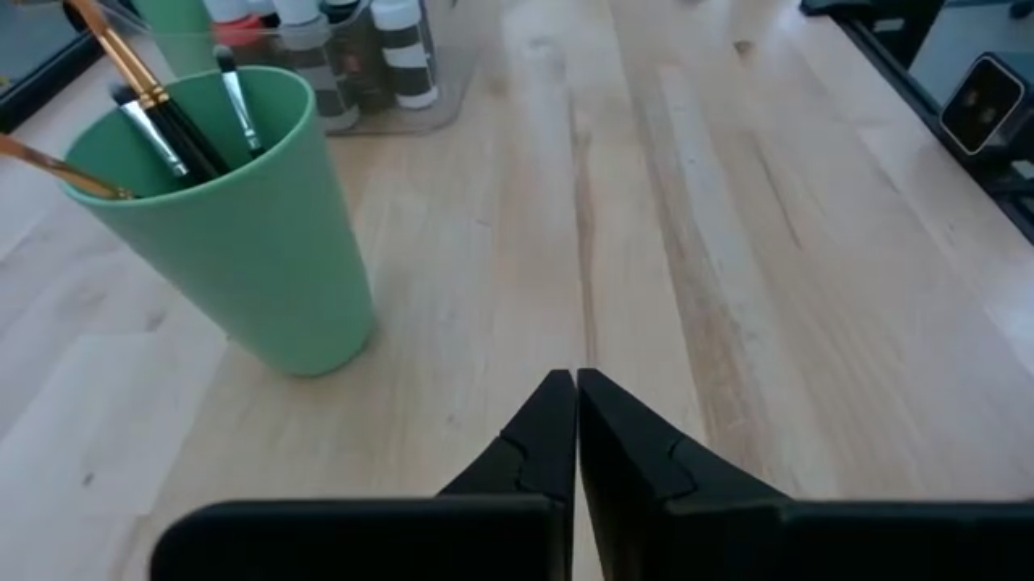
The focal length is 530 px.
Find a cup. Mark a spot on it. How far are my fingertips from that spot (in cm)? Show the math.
Where the fingertips would meet: pixel (570, 387), depth ≈ 11.0 cm
Cup: pixel (246, 239), depth ≈ 17.7 cm
Ahead = object depth - fingertip depth = 17.7 - 11.0 = 6.7 cm
Right of the fingertips ≈ -10.4 cm
Down from the fingertips ≈ -3.8 cm
Distance = √(ahead² + right² + down²) = √(6.7² + (-10.4)² + (-3.8)²) = 12.9 cm
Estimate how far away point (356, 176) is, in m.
0.366
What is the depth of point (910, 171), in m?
0.319
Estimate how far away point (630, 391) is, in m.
0.242
